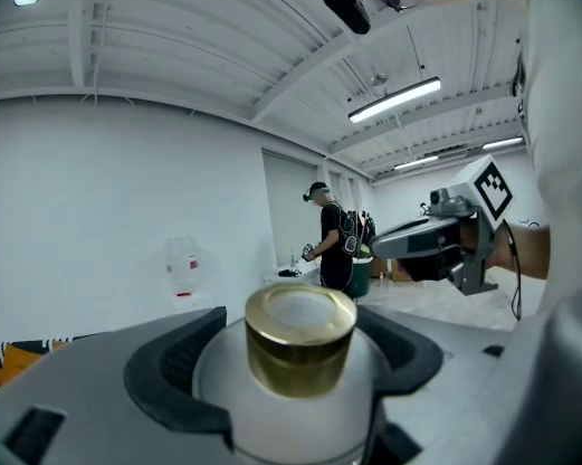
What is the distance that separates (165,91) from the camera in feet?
3.80

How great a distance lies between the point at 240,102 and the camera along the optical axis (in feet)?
5.83

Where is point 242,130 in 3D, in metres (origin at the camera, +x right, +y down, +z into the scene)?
(-0.672, -1.422, 2.067)

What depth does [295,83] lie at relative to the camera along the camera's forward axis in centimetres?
137.8

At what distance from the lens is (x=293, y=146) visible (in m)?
2.83

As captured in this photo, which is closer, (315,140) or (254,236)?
(254,236)

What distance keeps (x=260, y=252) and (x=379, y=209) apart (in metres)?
4.61

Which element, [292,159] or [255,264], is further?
[292,159]

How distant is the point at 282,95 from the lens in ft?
5.06

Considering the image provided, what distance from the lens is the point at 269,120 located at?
2.16m

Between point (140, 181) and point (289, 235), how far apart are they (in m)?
2.08

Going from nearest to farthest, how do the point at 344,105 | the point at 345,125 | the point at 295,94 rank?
the point at 295,94 < the point at 344,105 < the point at 345,125

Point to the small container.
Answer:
(301, 342)

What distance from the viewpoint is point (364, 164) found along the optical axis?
4499 millimetres

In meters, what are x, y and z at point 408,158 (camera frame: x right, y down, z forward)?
(3.192, -1.995, 3.784)

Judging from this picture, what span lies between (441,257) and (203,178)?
1.97m

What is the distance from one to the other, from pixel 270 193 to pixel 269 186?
126mm

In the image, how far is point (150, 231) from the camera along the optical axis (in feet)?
4.09
